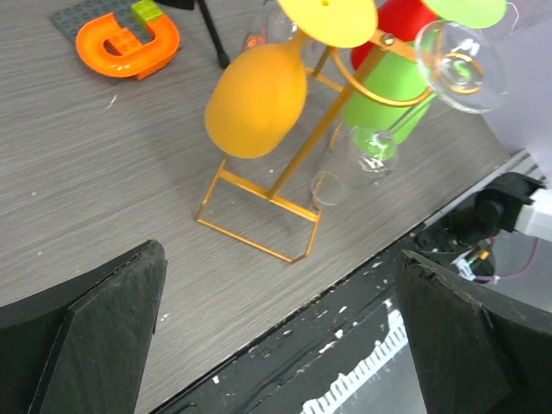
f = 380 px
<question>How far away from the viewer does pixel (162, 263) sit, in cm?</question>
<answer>14.8 centimetres.</answer>
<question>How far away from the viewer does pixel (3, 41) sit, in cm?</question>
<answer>50.3 centimetres.</answer>
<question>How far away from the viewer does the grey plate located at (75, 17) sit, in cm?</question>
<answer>53.9 centimetres.</answer>
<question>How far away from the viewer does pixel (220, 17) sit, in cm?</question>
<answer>63.9 centimetres.</answer>
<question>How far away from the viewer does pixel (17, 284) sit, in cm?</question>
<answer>42.1 centimetres.</answer>
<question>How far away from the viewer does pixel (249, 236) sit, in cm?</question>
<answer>52.9 centimetres.</answer>
